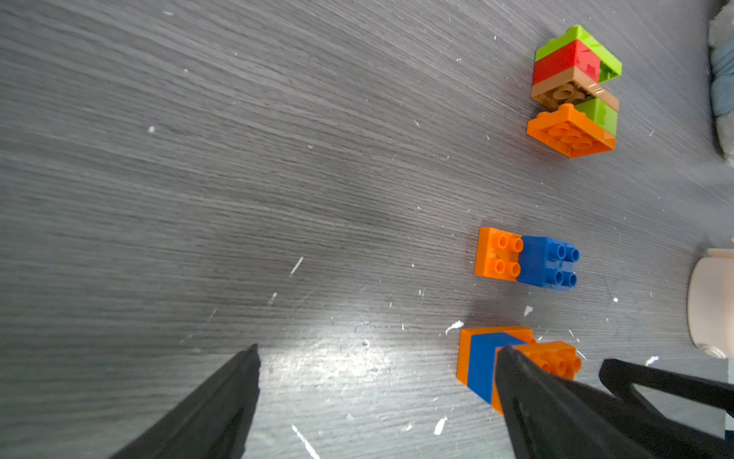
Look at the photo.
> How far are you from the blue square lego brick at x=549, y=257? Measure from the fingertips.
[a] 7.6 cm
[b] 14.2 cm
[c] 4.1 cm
b
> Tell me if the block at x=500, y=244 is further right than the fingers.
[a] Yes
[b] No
a
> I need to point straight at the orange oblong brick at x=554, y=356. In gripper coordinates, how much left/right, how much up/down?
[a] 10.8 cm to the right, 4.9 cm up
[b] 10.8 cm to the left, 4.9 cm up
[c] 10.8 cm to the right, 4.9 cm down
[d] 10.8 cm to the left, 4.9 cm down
c
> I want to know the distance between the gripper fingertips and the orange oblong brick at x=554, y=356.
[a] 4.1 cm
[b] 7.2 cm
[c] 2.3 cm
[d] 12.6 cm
d
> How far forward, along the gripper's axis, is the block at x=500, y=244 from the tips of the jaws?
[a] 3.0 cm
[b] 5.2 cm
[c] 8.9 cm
c
